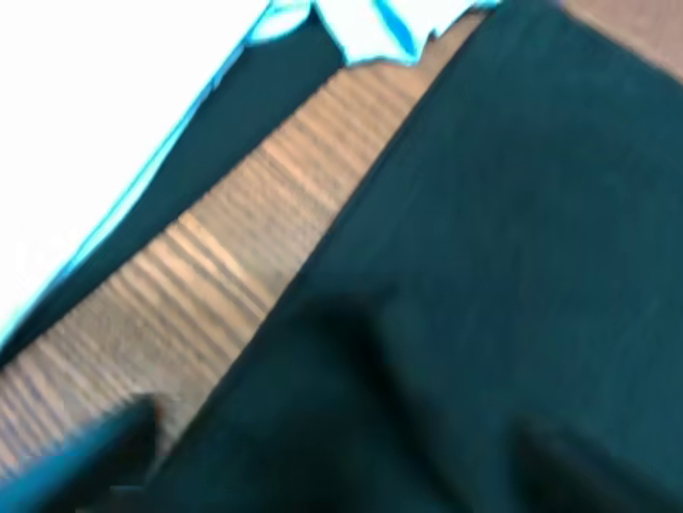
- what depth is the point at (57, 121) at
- ~16.3 cm.
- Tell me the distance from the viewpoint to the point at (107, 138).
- ~16.5 cm.
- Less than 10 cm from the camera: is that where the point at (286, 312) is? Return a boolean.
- False
